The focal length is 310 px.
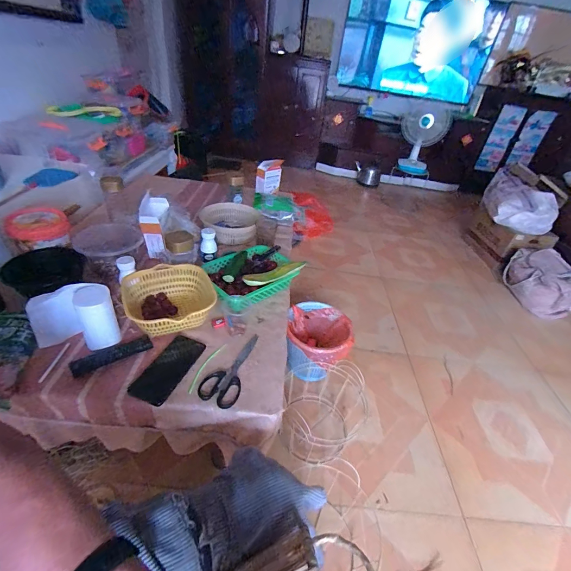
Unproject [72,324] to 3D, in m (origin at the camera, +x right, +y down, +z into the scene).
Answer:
(-0.454, 0.084, 0.654)

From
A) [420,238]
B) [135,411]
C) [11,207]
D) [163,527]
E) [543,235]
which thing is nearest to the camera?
[163,527]

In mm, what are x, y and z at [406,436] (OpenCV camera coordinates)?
(417, 520, 1057)

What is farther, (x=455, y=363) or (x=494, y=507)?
(x=455, y=363)

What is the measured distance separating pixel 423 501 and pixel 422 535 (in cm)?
8.6

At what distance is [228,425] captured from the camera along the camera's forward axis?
2.003ft

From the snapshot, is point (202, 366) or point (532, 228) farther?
point (532, 228)

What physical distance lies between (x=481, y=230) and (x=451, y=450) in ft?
5.567

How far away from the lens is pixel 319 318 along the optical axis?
3.842ft

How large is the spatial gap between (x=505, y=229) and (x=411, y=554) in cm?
193.5

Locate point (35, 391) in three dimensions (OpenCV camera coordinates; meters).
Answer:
(-0.458, 0.193, 0.563)

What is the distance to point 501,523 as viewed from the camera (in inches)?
33.99

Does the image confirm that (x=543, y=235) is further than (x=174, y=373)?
Yes

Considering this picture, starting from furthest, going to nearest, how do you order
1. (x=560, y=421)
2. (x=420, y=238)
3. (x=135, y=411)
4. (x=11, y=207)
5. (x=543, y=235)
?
(x=420, y=238) → (x=543, y=235) → (x=560, y=421) → (x=11, y=207) → (x=135, y=411)

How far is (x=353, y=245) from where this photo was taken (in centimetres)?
214.3

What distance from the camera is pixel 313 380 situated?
115.4cm

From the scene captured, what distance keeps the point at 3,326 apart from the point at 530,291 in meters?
2.134

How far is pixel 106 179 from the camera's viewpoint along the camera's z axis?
1011mm

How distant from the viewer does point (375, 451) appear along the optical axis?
1.005 meters

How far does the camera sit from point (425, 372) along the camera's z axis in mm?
1278

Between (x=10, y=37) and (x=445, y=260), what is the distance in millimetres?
2520

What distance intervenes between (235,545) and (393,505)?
0.671 metres

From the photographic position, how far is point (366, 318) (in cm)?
152.1
